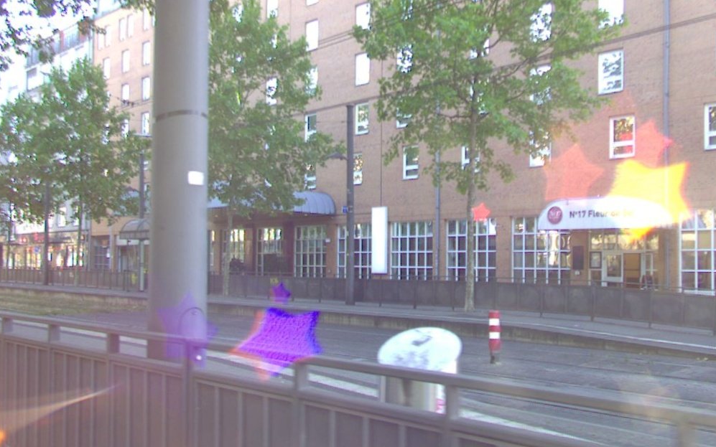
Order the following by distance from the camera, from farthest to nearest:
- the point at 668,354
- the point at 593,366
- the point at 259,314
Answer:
the point at 259,314
the point at 668,354
the point at 593,366

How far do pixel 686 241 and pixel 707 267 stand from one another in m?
5.81

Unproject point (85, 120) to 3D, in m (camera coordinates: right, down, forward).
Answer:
(-12.96, -4.74, 34.61)

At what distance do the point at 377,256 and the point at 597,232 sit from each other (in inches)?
497

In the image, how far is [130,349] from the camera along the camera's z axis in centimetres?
1025

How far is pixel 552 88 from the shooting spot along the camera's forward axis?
59.6 ft

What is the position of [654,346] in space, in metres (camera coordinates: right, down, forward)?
(5.30, 2.14, 12.61)

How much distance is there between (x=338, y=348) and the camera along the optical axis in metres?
13.3

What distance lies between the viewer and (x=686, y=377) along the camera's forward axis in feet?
32.2

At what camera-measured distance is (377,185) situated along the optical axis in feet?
129

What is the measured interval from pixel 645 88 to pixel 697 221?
223 inches

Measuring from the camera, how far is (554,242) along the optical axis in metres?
35.7

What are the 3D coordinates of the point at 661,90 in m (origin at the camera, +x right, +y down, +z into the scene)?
(12.21, -5.20, 28.62)

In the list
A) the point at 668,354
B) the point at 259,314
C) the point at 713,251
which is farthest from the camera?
the point at 713,251

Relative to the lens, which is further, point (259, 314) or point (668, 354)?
point (259, 314)

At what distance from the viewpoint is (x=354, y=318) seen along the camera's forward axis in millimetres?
18095

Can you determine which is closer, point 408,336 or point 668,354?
point 668,354

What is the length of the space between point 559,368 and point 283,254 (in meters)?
34.9

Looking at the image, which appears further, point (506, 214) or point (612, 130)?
point (506, 214)

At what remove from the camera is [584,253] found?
3058 cm

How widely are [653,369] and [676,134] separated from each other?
789 inches

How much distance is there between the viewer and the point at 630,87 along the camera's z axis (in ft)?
96.7

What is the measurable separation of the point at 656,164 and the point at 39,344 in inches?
975
